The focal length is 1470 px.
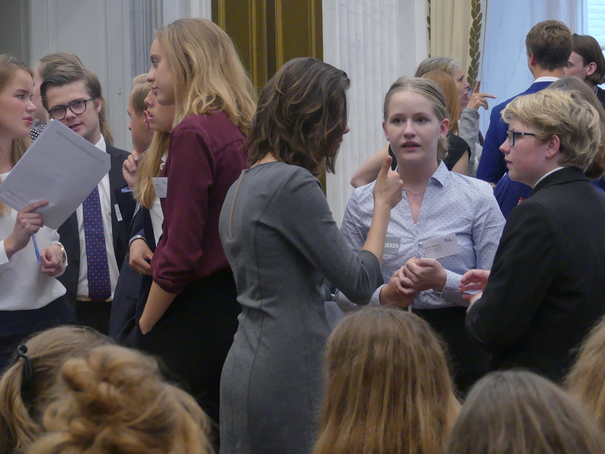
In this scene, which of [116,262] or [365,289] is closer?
[365,289]

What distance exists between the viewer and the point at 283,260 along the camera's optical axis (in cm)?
384

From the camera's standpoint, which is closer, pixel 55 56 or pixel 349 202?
pixel 349 202

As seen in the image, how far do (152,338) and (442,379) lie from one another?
1497 millimetres

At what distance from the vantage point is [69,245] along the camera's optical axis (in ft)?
21.3

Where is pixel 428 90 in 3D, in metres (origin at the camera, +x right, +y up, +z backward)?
(0.45, 0.49, -5.23)

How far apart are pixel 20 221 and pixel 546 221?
230 centimetres

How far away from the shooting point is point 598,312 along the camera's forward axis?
3.96 m

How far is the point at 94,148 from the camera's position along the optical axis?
5.60 m

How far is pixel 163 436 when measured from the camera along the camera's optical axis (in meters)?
2.25

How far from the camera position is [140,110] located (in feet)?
21.3

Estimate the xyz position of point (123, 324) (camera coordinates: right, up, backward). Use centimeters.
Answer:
(-66, -36, -540)

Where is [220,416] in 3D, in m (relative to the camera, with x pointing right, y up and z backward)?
(-0.22, -0.52, -4.03)

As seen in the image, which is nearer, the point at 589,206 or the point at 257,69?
the point at 589,206

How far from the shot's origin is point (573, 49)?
8.26m

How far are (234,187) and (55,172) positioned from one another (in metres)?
1.72

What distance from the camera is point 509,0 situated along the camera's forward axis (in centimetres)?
1320

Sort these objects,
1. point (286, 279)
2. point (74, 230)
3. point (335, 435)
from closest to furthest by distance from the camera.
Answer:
point (335, 435)
point (286, 279)
point (74, 230)

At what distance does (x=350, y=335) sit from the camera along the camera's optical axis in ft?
10.2

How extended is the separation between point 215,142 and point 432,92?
119 centimetres

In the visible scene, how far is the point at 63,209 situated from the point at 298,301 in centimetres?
203

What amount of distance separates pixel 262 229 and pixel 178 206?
47 centimetres

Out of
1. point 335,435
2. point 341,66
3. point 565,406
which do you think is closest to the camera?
point 565,406
